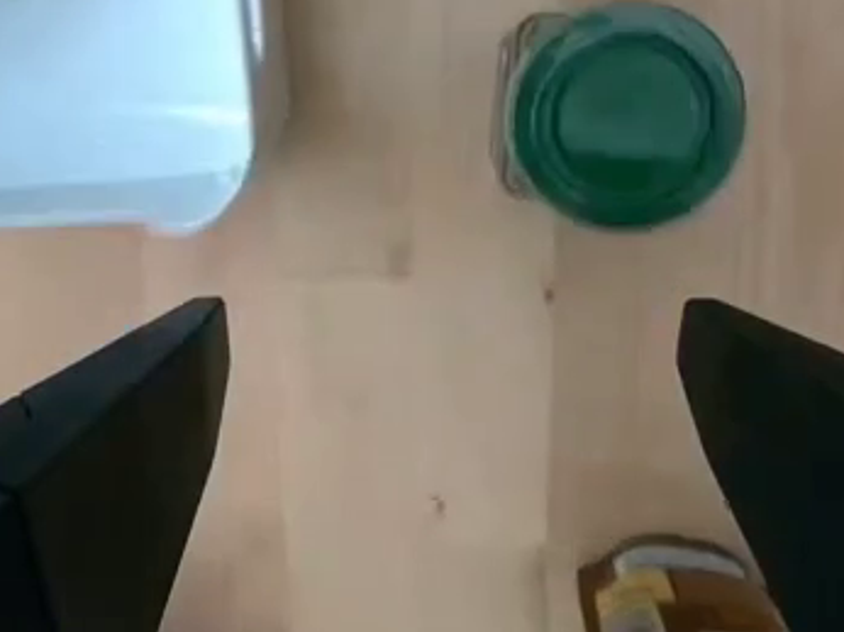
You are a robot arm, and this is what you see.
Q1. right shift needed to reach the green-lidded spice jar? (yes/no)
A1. Yes.

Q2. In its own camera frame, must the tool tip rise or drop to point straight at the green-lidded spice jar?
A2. Up.

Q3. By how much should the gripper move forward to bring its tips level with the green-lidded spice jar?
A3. 0.051 m.

